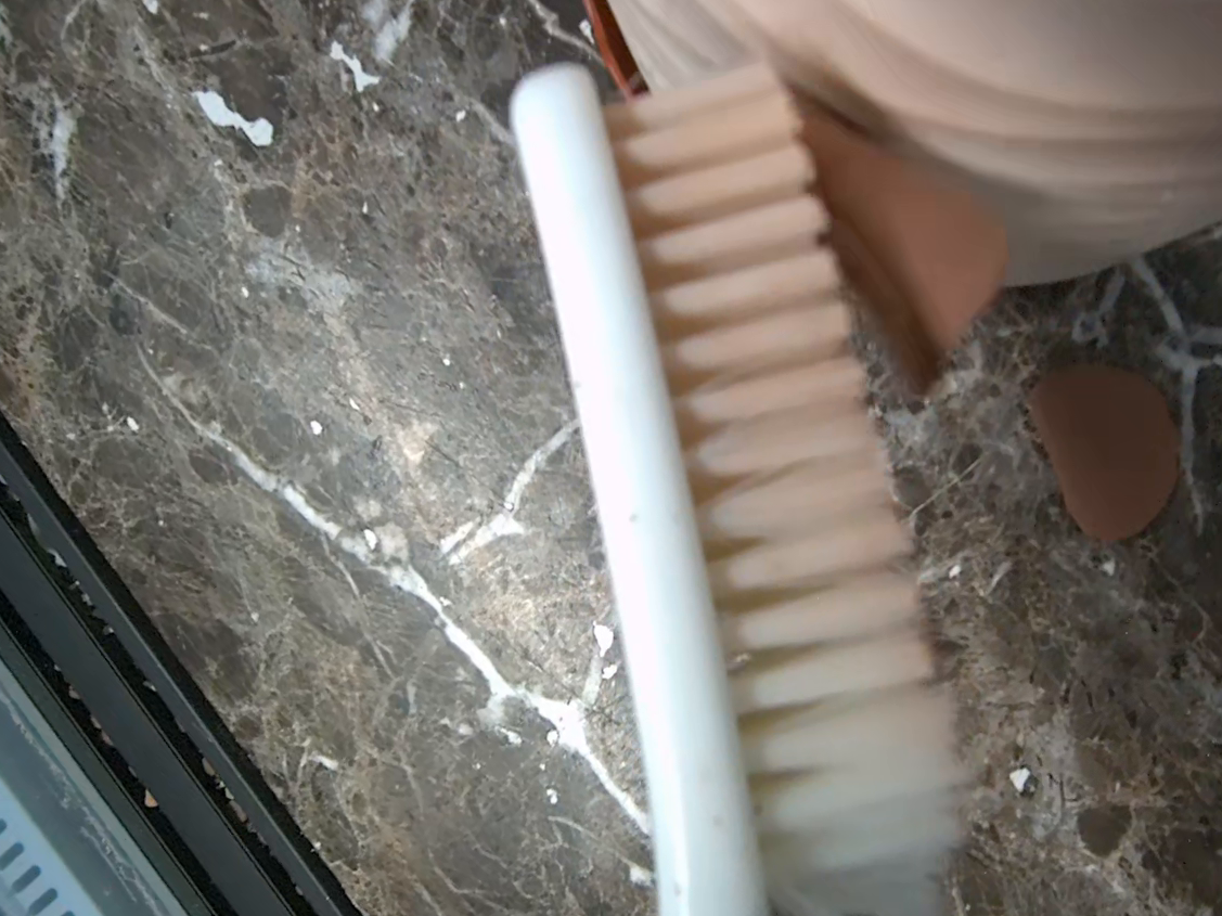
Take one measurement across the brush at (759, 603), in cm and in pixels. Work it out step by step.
Actual span: about 3.0 cm
Edge pixels: (620, 622), (914, 583)
Span in the image = sqrt((914 - 620)^2 + (622 - 583)^2) = 297 px
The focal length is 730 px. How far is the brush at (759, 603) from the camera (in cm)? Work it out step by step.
Distance = focal length * actual span / span in the image = 730 * 3.0 / 297 = 7.4 cm
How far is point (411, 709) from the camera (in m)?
0.262
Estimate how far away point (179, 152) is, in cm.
24.4
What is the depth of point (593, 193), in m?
0.069
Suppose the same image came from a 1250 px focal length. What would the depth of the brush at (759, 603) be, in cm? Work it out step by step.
Distance = focal length * actual span / span in the image = 1250 * 3.0 / 297 = 12.6 cm
